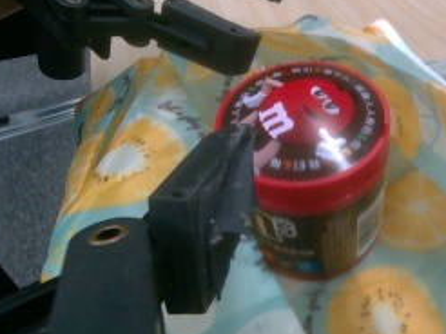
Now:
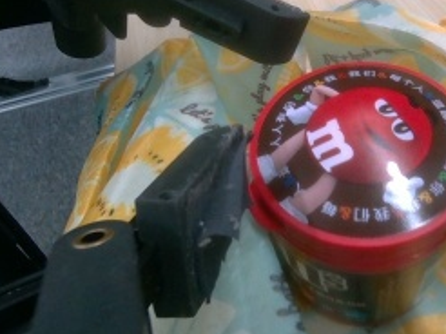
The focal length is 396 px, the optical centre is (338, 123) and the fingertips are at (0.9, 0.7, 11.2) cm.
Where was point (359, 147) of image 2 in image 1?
[298, 120]
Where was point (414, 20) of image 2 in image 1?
[342, 29]
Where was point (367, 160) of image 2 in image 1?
[304, 128]
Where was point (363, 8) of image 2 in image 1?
[305, 22]
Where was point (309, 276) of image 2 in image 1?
[266, 229]
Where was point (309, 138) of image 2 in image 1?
[260, 116]
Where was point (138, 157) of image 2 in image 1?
[124, 141]
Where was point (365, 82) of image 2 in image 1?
[304, 76]
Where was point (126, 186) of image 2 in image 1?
[115, 162]
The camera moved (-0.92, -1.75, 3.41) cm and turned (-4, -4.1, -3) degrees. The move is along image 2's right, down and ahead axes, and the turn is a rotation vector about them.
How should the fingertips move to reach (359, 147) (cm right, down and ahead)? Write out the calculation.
Match in image 1: (298, 120)
Lens distortion: small
Corrected for the turn = (298, 120) rotated by (4, 4.1, 3) degrees = (327, 91)
Shift in y = 91 - 147 = -56 px
Pixels from centre = 91 - 123 = -32 px
Depth = (focal length · move down - pixels from centre · move ahead) / shift = (396 · (-1.75) - (-32) · 3.41) / (-56) = (-693 - (-109.12)) / (-56) = -583.88 / (-56) = 10.4 cm
Right of the camera = (x - centre x) · depth / focal length = (359 - 338) · 10.4 / 396 = 0.6 cm
Down from the camera = (y - centre y) · depth / focal length = (147 - 123) · 10.4 / 396 = 0.6 cm
Offset = (right, down, depth) - fingertips = (0.6, 0.6, 10.4) - (0.9, 0.7, 11.2) = (-0.3, -0.1, -0.8) cm
Between the fingers? yes
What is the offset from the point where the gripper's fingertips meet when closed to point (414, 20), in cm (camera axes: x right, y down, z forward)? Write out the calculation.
Match in image 1: (342, 29)
Lens distortion: small
Corrected for the turn = (342, 29) rotated by (4, 4.1, 3) degrees = (377, 0)
Shift in x = 377 - 414 = -37 px
Pixels from centre = 377 - 338 = 39 px
Depth = (focal length · move right - pixels from centre · move ahead) / shift = (396 · (-0.92) - 39 · 3.41) / (-37) = (-364.32 - 132.99) / (-37) = -497.31 / (-37) = 13.4 cm
Right of the camera = (x - centre x) · depth / focal length = (414 - 338) · 13.4 / 396 = 2.6 cm
Down from the camera = (y - centre y) · depth / focal length = (20 - 123) · 13.4 / 396 = -3.5 cm
Offset = (right, down, depth) - fingertips = (2.6, -3.5, 13.4) - (0.9, 0.7, 11.2) = (1.7, -4.2, 2.2) cm
Between the fingers? no
